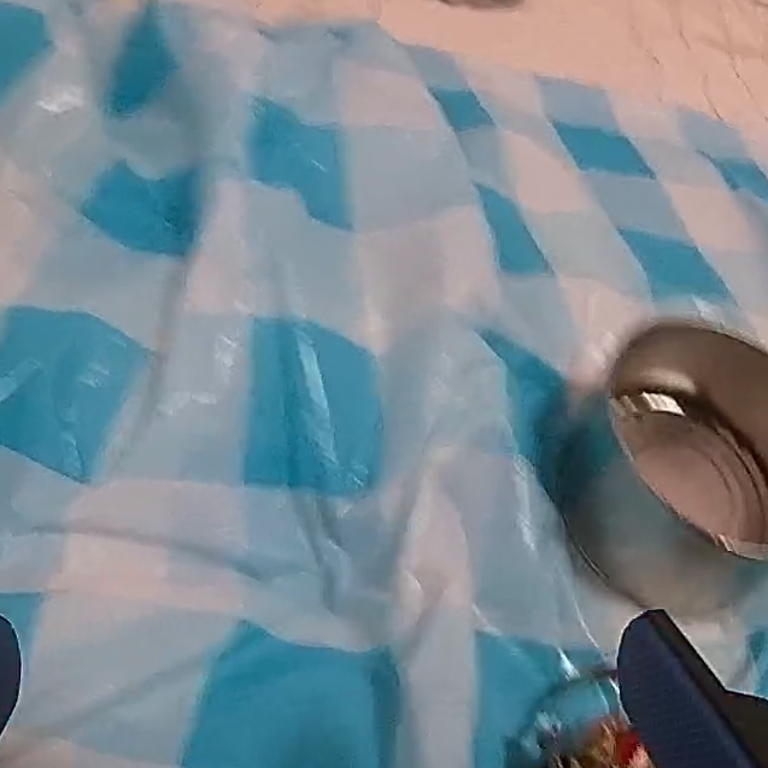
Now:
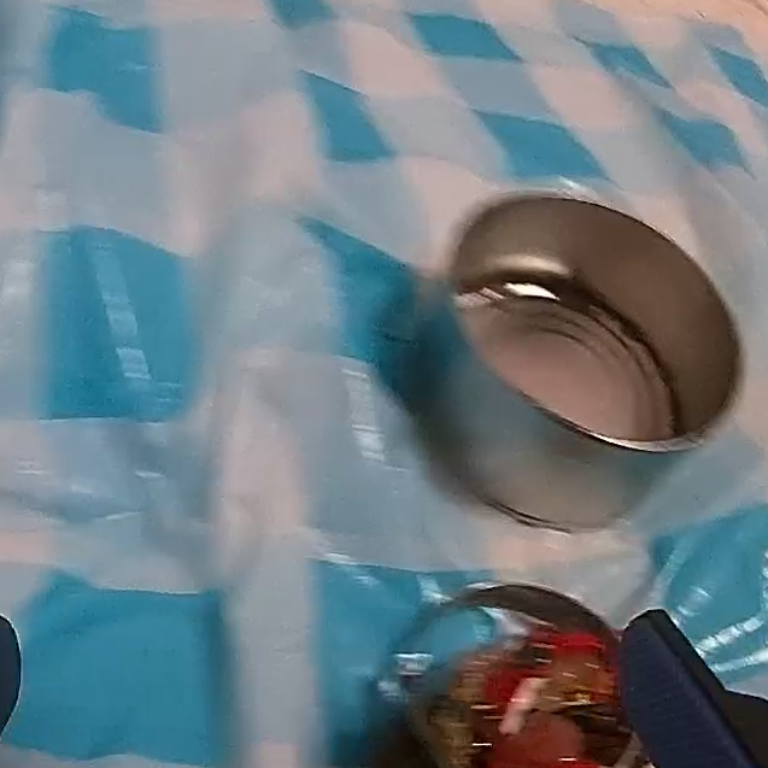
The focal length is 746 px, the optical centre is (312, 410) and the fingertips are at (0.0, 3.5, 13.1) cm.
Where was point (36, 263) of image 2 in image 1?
[245, 346]
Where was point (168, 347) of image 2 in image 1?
[356, 433]
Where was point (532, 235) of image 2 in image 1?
[668, 356]
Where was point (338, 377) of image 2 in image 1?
[506, 474]
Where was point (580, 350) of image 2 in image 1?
[703, 462]
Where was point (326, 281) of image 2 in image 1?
[499, 388]
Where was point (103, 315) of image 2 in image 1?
[304, 398]
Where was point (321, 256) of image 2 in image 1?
[496, 364]
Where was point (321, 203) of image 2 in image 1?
[495, 315]
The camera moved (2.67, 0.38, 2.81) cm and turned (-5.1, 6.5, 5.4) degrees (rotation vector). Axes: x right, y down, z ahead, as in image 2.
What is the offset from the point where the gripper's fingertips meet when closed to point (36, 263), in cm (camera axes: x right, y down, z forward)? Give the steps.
Match in image 1: (245, 346)
Lens distortion: too large to triangulate
Depth by eye ~ 19.1 cm
Right of the camera ~ -7.5 cm
Down from the camera ~ -4.0 cm
Offset = (right, down, depth) - fingertips = (-7.5, -4.0, 19.1) - (0.0, 3.5, 13.1) = (-7.5, -7.5, 6.0) cm
Between the fingers? no
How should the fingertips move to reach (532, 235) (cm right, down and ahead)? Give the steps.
Match in image 1: (668, 356)
Lens distortion: too large to triangulate
Depth by eye ~ 23.2 cm
Right of the camera ~ 7.2 cm
Down from the camera ~ -5.7 cm
Offset = (right, down, depth) - fingertips = (7.2, -5.7, 23.2) - (0.0, 3.5, 13.1) = (7.2, -9.2, 10.1) cm
Between the fingers? no
